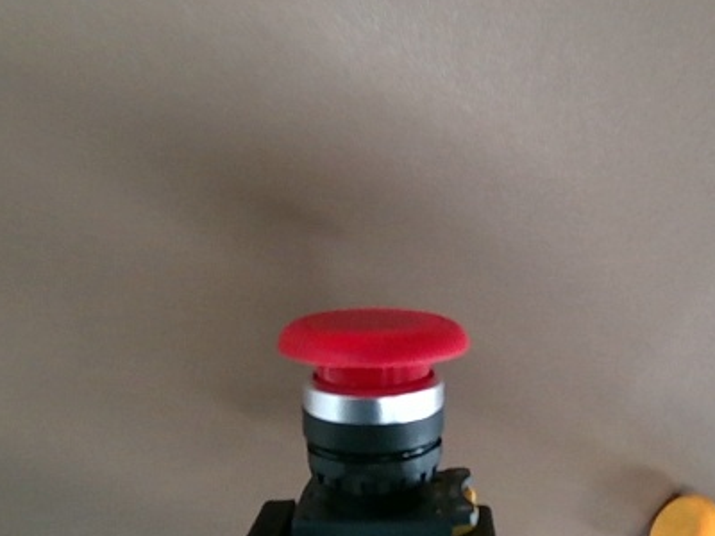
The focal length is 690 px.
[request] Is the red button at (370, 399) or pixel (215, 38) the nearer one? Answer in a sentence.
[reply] In this photo, of the red button at (370, 399) and pixel (215, 38), the one closer to the camera is the red button at (370, 399).
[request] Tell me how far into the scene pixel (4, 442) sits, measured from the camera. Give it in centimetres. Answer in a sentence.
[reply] Pixel (4, 442) has a depth from the camera of 28.9 cm.
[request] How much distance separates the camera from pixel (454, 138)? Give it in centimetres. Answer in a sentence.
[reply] Measured from the camera, pixel (454, 138) is 25.7 cm away.
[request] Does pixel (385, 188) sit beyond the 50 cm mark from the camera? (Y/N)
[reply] N
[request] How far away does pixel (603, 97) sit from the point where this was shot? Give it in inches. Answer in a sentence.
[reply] In this image, the depth of pixel (603, 97) is roughly 9.9 in.
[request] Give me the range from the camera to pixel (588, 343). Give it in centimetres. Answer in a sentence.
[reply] The camera is separated from pixel (588, 343) by 27.8 cm.
